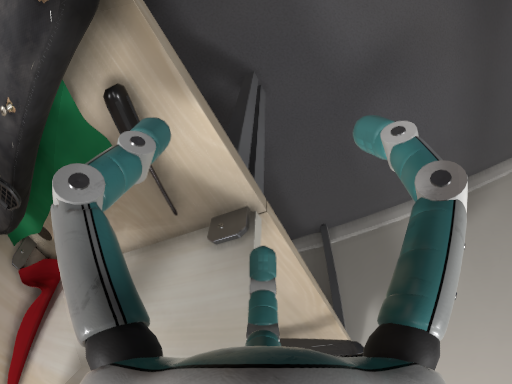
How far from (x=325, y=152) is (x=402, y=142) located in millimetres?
1105

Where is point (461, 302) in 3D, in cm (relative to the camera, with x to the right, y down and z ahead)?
(88.3, 47.5, 79.0)

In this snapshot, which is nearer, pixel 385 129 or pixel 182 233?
pixel 385 129

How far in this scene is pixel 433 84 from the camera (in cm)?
88.5

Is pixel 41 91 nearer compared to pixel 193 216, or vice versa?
pixel 41 91

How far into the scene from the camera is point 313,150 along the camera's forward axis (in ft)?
3.750

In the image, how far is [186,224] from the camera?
1.270 feet

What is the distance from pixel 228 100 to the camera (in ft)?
3.310

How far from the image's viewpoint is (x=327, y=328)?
2.129 ft

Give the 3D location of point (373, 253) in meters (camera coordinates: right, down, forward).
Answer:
(0.607, 0.317, 1.214)

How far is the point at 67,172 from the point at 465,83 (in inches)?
54.90

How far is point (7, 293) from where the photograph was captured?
0.354 m

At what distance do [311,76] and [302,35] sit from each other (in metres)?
0.169

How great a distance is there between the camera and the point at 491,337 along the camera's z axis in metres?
0.604

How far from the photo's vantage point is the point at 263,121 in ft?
2.380

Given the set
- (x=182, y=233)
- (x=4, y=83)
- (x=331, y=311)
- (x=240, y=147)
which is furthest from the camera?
(x=331, y=311)

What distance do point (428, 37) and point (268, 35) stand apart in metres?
0.669

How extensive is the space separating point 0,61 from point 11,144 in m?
0.104

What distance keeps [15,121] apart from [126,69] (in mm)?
143

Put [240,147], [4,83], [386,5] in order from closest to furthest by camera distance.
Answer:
[4,83]
[240,147]
[386,5]

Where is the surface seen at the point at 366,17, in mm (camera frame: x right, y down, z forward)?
(416, -657, 755)

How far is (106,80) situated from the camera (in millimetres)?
245

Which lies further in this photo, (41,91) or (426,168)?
(41,91)
